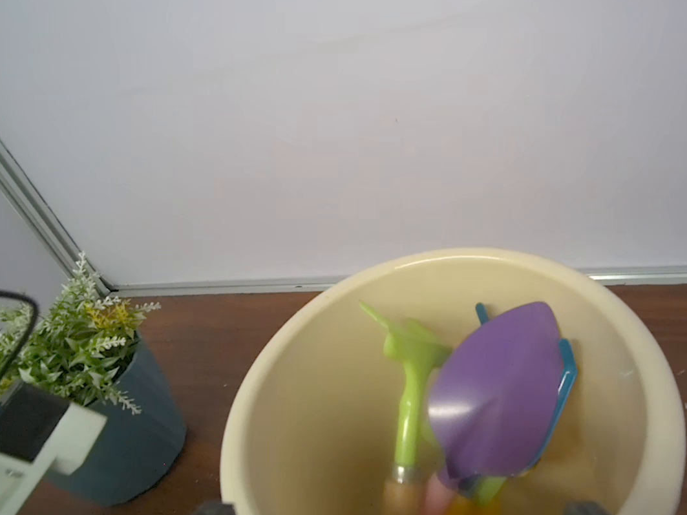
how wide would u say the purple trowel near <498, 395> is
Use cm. It's about 9.3 cm across.
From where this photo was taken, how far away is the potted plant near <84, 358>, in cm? That's 36.8 cm.
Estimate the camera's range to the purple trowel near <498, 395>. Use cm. About 26.2 cm from the camera.
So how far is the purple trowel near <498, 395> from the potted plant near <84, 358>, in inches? Straight line: 13.3 in.
